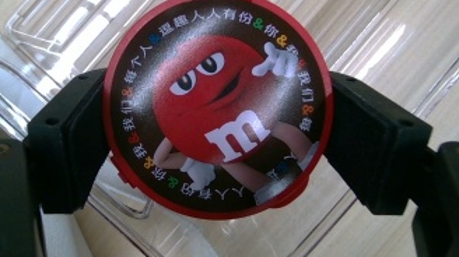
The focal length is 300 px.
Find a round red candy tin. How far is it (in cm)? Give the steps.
Location: (217, 90)
Edges: (104, 104), (330, 104)
Apparent span = 330 - 104 = 226 px
Real span ≈ 5.6 cm
Depth = focal length · real span / apparent span = 300 · 5.6 / 226 = 7.4 cm
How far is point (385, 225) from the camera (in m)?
0.16
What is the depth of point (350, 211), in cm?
15.9
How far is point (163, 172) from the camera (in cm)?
7.2
